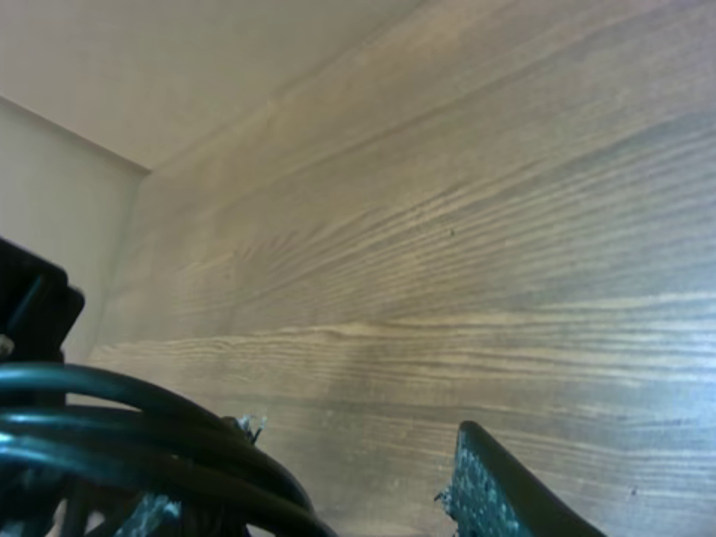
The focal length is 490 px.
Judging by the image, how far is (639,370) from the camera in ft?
0.943

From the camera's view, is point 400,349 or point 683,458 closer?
point 683,458

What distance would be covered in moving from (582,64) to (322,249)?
0.991 feet

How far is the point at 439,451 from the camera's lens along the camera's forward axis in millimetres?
363

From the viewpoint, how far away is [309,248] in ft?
1.823

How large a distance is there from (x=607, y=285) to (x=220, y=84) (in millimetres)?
634

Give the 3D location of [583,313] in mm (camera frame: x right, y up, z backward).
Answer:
(150, -30, -320)

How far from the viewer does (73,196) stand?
1.005 meters

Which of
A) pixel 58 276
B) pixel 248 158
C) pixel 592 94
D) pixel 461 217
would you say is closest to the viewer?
pixel 58 276

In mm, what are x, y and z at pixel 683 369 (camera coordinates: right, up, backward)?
(185, -57, -272)

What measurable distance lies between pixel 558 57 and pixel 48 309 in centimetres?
40.3

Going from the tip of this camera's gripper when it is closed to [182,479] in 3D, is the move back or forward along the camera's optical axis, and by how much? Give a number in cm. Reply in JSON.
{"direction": "back", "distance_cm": 2.7}

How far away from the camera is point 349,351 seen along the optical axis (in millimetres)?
459

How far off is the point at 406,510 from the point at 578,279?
0.700ft

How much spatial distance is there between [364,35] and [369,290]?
34.3 centimetres

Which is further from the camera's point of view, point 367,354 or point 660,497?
point 367,354

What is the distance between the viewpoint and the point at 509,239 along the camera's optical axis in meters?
0.376

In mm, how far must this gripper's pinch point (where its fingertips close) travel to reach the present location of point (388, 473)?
321

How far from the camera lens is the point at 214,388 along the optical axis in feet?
1.982

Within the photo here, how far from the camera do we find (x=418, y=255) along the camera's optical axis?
436 millimetres

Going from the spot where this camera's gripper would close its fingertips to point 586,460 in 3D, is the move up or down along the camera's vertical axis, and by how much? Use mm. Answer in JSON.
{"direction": "down", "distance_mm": 82}

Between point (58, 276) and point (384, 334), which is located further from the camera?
point (384, 334)

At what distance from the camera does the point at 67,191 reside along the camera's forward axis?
39.34 inches

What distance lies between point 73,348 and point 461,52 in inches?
35.61

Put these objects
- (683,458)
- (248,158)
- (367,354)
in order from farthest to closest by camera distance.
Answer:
(248,158) > (367,354) > (683,458)

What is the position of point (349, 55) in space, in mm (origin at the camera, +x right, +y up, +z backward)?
(-10, 274, -620)

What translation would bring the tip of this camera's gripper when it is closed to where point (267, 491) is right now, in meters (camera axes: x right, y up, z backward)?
(-0.016, -0.004, 0.011)
